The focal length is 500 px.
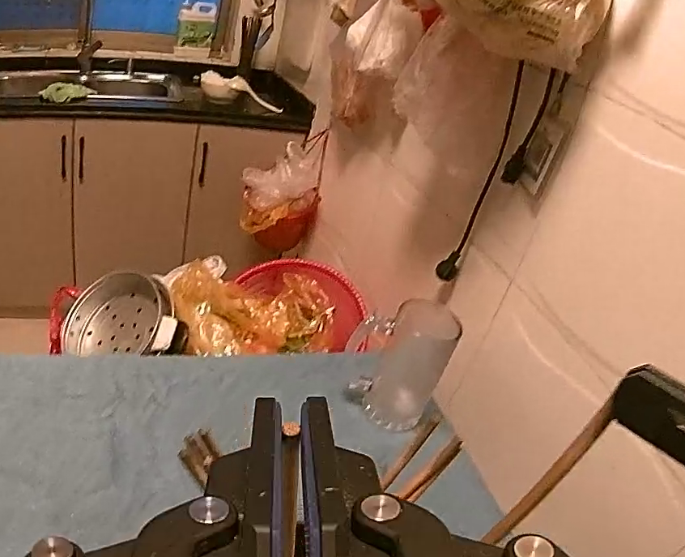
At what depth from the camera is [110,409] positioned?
0.500 metres

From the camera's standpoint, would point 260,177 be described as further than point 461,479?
Yes

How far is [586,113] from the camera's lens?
0.568 metres

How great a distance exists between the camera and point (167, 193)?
4.703 ft

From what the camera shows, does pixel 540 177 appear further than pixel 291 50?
No

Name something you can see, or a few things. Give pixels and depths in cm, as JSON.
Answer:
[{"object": "blue cloth", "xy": [23, 457], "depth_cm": 40.6}]

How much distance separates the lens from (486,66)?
0.659 metres

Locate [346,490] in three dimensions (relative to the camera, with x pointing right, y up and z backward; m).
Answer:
(0.001, -0.039, -0.087)

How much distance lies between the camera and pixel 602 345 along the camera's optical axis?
21.75 inches

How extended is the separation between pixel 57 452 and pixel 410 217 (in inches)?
29.54

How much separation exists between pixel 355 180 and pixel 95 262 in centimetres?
90.1

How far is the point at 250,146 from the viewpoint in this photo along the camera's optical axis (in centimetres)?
144.1

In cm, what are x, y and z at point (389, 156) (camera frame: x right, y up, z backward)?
(10.3, 26.0, -104.6)

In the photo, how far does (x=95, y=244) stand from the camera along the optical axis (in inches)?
56.90

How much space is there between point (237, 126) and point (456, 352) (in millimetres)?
944

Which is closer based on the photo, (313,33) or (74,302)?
(74,302)

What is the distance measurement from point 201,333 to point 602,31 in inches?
31.74

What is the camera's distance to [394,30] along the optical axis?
874 mm
